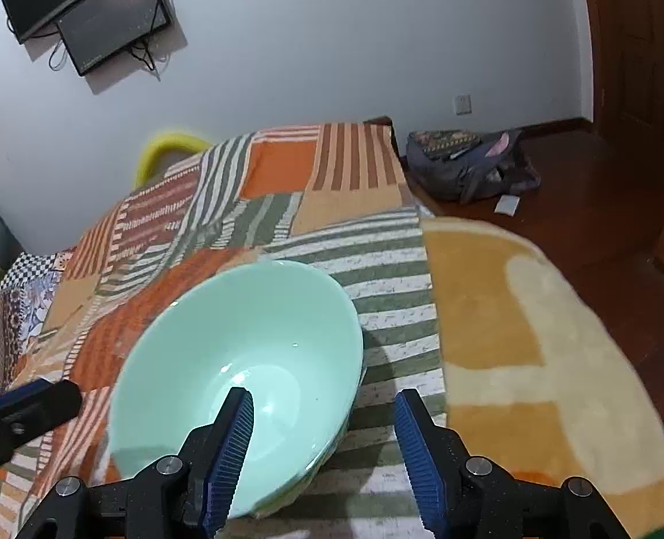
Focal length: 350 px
Q: Distance of the yellow-and-cream rug at (549, 345) from camera < 0.4 meters?
A: yep
Q: please estimate depth for the backpack at (468, 161)
I need it in m. Number only.
A: 1.178
Q: Of the spot at (464, 398) and the spot at (388, 35), which sits deeper in the scene?
A: spot at (388, 35)
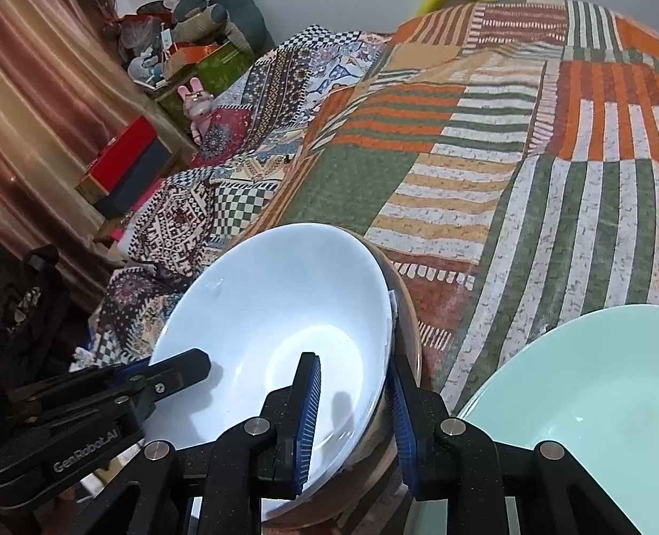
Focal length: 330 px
Q: Distance of the brown plate at (407, 326) from camera < 0.06 meters?
A: nope
Q: please estimate depth for the spot at (541, 164)
I need it in m. Number only.
A: 0.177
Q: Of the spot at (335, 34) and the spot at (507, 200), which sits deeper in the scene?
A: spot at (335, 34)
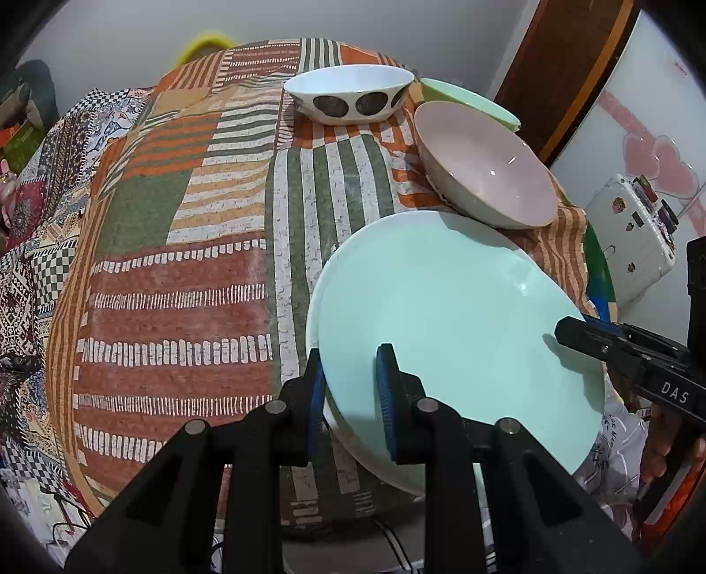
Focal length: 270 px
Q: Distance of the striped patchwork cloth at (176, 264) from camera < 0.1 meters?
A: nope
Q: please estimate depth for the spot at (435, 268)
I need it in m. Number only.
A: 0.169
Q: Of the spot at (270, 259) and the spot at (339, 500), which sits deeper in the scene?
A: spot at (270, 259)
